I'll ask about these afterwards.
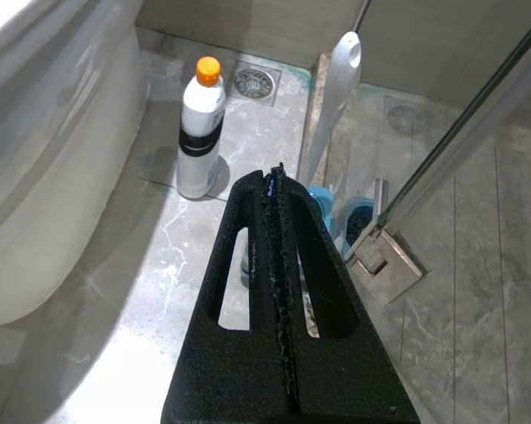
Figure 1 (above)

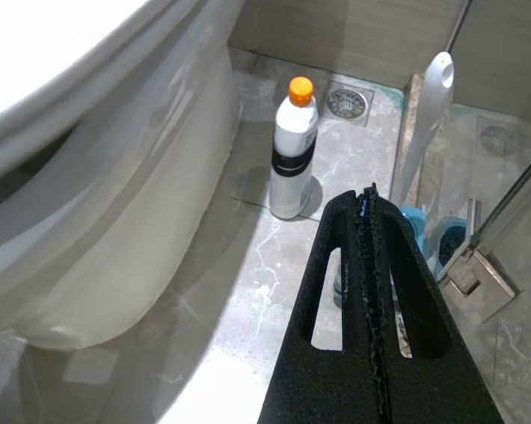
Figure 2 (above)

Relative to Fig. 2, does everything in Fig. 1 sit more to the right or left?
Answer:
Left.
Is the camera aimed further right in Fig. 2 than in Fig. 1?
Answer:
No.
